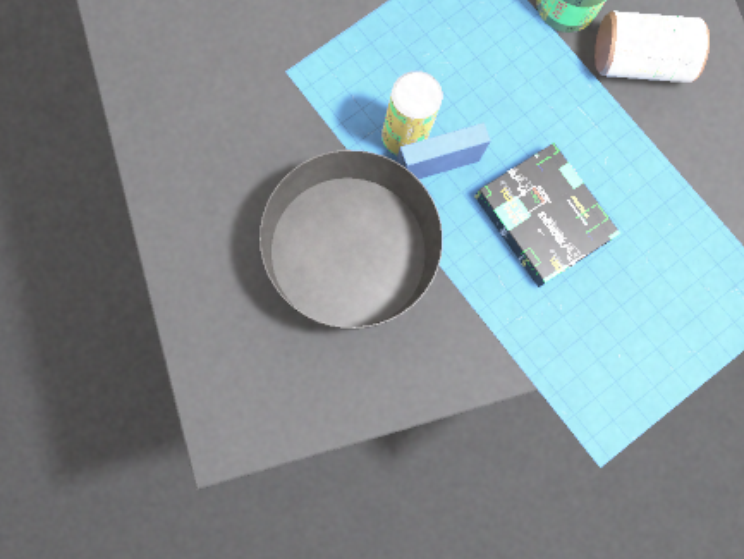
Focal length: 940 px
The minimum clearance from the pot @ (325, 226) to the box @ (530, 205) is 0.069 m.
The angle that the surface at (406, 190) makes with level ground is 82°.
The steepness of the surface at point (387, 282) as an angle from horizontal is 0°.
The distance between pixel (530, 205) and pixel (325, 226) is 0.231 m.
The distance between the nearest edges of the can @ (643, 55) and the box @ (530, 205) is 0.105 m.
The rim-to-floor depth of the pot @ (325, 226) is 0.071 m.
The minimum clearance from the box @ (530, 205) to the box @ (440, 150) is 0.032 m.
